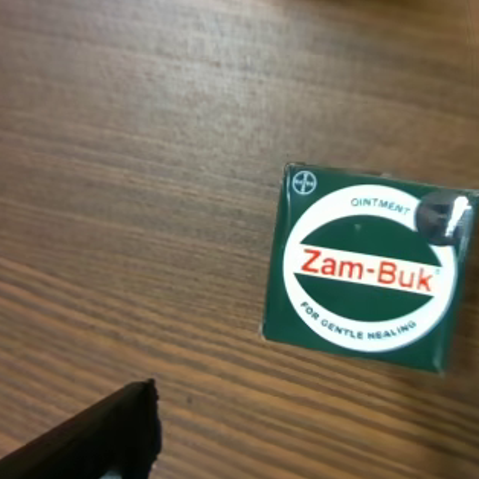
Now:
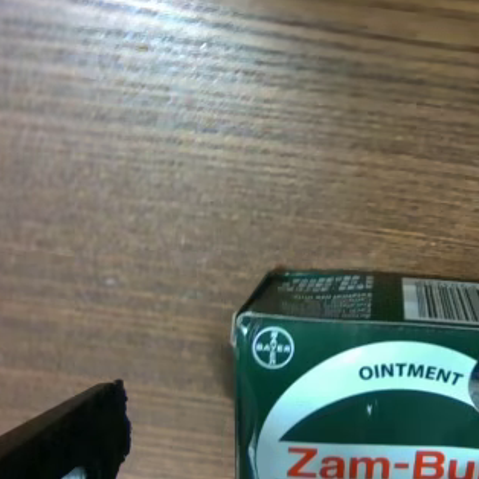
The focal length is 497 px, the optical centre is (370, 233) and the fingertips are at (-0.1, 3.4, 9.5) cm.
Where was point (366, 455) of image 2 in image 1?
[350, 259]
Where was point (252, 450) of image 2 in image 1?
[282, 245]
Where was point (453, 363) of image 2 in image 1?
[405, 201]
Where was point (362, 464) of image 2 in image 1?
[347, 266]
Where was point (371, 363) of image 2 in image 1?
[358, 196]
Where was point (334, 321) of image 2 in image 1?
[337, 166]
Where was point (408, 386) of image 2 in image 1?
[378, 213]
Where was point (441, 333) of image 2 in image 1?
[400, 182]
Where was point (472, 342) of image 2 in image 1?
[417, 189]
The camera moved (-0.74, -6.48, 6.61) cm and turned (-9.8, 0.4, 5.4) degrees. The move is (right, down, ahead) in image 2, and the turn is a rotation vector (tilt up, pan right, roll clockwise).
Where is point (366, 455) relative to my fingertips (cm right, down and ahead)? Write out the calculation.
In image 1: (350, 259)
Lens distortion: small
With the camera's turn undone = (350, 259) rotated by (9.8, -0.4, -5.4) degrees = (345, 176)
Parallax in y = 176 - 455 = -279 px
Pixels from centre = 176 - 233 = -57 px
Depth = (focal length × move down - pixels from centre × move ahead) / parallax = (497 × (-6.48) - (-57) × 6.61) / (-279) = (-3220.56 - (-376.77)) / (-279) = -2843.79 / (-279) = 10.2 cm
Right of the camera = (x - centre x) × depth / focal length = (366 - 370) × 10.2 / 497 = -0.1 cm
Down from the camera = (y - centre y) × depth / focal length = (455 - 233) × 10.2 / 497 = 4.6 cm
From the fingertips = (right, down, depth) - fingertips = (-0.1, 4.6, 10.2) - (-0.1, 3.4, 9.5) = (0.0, 1.2, 0.7) cm
Between the fingers? maybe
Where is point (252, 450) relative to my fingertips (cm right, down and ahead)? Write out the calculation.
In image 1: (282, 245)
Lens distortion: small
With the camera's turn undone = (282, 245) rotated by (9.8, -0.4, -5.4) degrees = (275, 168)
Parallax in y = 168 - 450 = -282 px
Pixels from centre = 168 - 233 = -65 px
Depth = (focal length × move down - pixels from centre × move ahead) / parallax = (497 × (-6.48) - (-65) × 6.61) / (-282) = (-3220.56 - (-429.65)) / (-282) = -2790.91 / (-282) = 9.9 cm
Right of the camera = (x - centre x) × depth / focal length = (252 - 370) × 9.9 / 497 = -2.4 cm
Down from the camera = (y - centre y) × depth / focal length = (450 - 233) × 9.9 / 497 = 4.3 cm
From the fingertips = (right, down, depth) - fingertips = (-2.4, 4.3, 9.9) - (-0.1, 3.4, 9.5) = (-2.3, 0.9, 0.4) cm
Between the fingers? maybe
